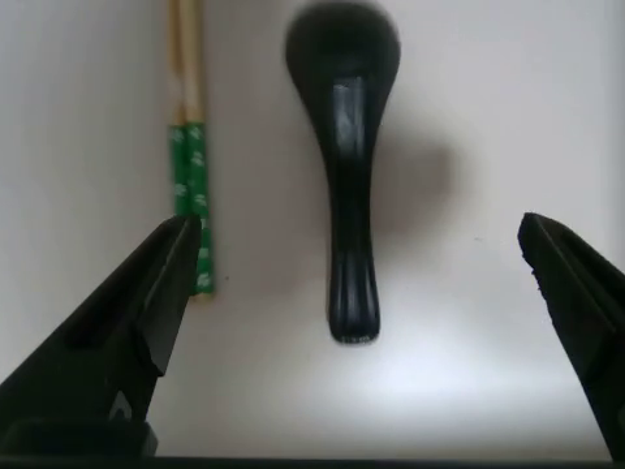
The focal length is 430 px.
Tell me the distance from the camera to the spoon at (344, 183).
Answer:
Roughly 18.4 cm.
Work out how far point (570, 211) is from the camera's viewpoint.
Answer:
Roughly 19.3 cm.
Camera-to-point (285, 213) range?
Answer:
Roughly 19.8 cm.
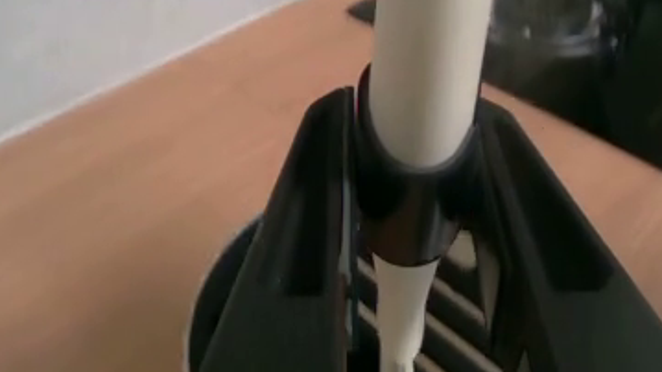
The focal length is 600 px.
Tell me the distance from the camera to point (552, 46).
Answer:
Roughly 64.8 cm.
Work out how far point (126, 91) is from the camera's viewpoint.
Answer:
Roughly 67.6 cm.
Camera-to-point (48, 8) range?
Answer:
Roughly 60.8 cm.
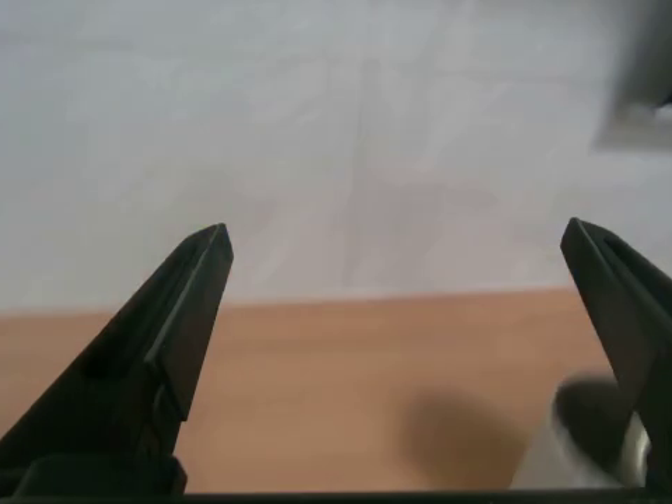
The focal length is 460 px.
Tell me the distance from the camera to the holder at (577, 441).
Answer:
Roughly 36.2 cm.
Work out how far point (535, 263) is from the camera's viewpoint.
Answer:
Roughly 92.6 cm.
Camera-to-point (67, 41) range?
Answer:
Roughly 59.2 cm.
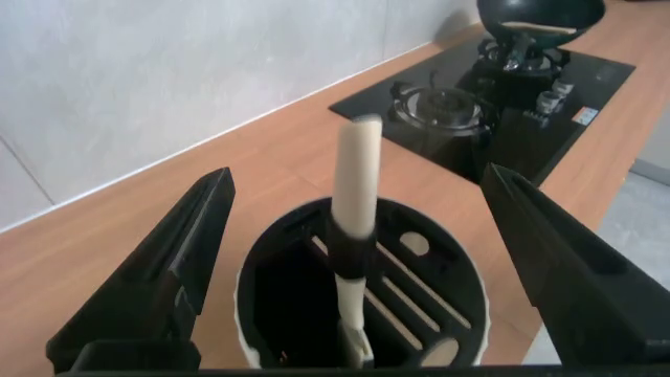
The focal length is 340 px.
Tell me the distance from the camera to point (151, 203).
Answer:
Roughly 53.6 cm.
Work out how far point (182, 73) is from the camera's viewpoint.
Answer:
Roughly 59.3 cm.
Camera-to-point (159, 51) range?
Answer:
Roughly 54.7 cm.
